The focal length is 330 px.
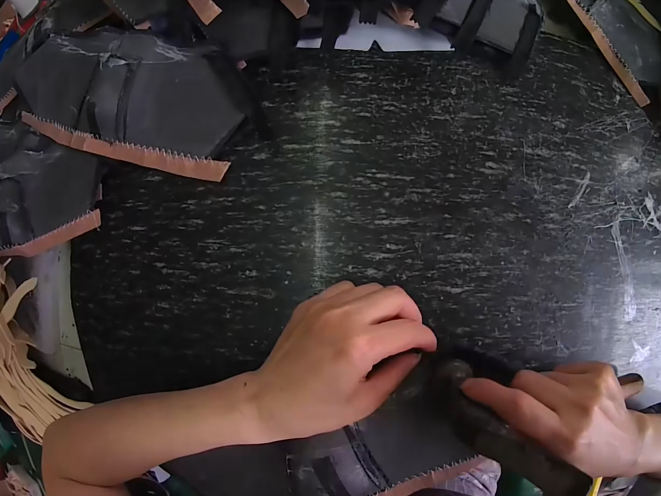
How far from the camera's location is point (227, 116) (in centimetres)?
23.8

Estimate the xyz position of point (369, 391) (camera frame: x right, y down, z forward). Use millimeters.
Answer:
(21, 85, 182)

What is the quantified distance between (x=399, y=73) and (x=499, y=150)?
0.344 ft

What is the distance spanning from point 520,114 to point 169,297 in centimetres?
33.6

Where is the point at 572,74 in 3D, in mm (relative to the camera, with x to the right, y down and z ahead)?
(229, -174, 226)

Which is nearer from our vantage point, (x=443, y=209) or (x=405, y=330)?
(x=405, y=330)

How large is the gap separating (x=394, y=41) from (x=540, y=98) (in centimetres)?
14.1

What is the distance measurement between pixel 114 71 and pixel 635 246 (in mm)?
501

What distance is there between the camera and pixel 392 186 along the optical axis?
24.1 cm

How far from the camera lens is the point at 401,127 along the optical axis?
0.797 feet

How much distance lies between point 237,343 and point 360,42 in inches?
10.71

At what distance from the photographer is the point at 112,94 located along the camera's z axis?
0.22 m

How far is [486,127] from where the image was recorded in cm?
23.5

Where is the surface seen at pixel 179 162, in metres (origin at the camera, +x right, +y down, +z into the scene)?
(-0.128, -0.071, 0.252)

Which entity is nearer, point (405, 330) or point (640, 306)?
point (405, 330)

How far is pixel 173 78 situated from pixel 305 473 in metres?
0.33

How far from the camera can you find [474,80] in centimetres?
23.8

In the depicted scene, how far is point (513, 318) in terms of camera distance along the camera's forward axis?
0.739 ft

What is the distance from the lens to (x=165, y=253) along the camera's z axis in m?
0.26

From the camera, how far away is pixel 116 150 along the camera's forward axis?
0.25m

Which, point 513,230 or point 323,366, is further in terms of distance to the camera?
point 513,230
